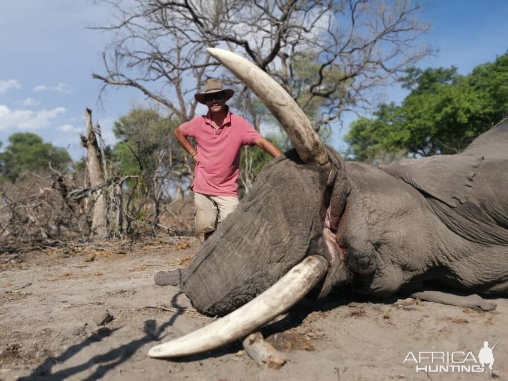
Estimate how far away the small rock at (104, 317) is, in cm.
299.0
